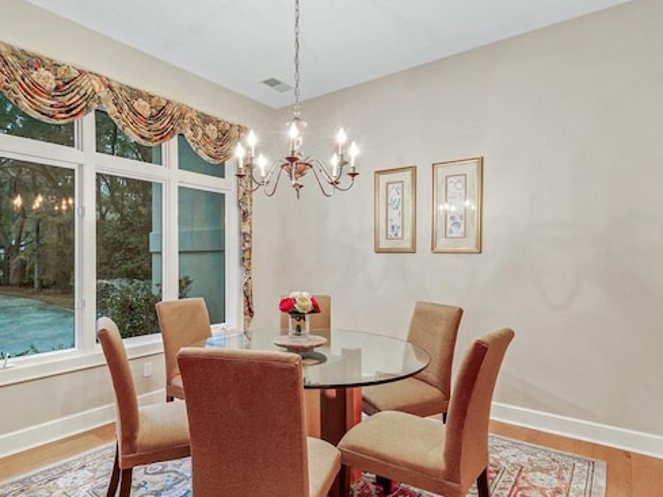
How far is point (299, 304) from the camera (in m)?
2.422
